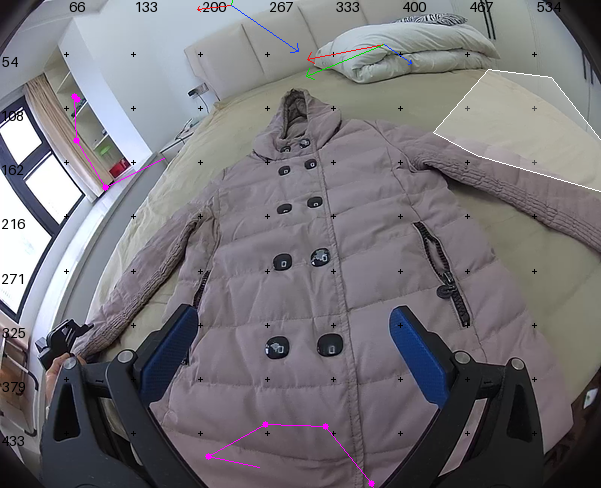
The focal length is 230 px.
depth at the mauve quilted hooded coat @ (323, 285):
11.0 inches
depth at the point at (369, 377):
7.4 inches
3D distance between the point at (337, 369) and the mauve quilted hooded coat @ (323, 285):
4.1 inches
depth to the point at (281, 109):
25.9 inches
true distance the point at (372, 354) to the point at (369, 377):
0.9 inches
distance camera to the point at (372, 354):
8.0 inches
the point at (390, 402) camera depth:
6.4 inches
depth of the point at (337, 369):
8.0 inches
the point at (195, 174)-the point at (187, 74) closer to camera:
the point at (195, 174)
